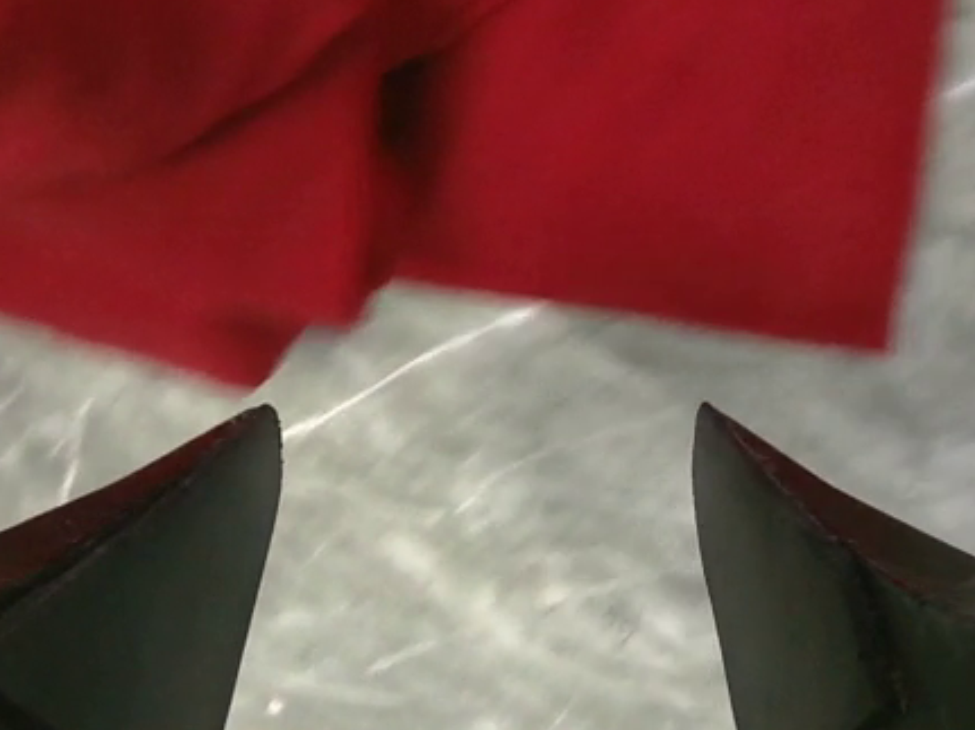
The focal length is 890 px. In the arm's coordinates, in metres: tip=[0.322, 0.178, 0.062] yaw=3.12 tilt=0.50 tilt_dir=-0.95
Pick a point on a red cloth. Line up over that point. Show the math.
Red cloth: pixel (157, 66)
Going straight down, the gripper lands at: (559, 309)
Error right in the picture ≈ -0.045 m
Error up in the picture ≈ 0.059 m
Picture right, in the arm's axes = (cos(yaw), sin(yaw)) = (cos(3.12), sin(3.12)) = (-1.000, 0.022)
Picture up, in the arm's axes = (-sin(yaw), cos(yaw)) = (-0.022, -1.000)
Move = error right × picture right + error up × picture up = -0.045 × (-1.000, 0.022) + 0.059 × (-0.022, -1.000) = (0.044, -0.060) m
Goal = tip + move = (0.322, 0.178) + (0.044, -0.060) = (0.366, 0.118) m
Length of the move = √(0.044² + (-0.060)²) = 0.074 m
Already lined up (within 0.02 m)? 0.074 ≥ 0.02, so no
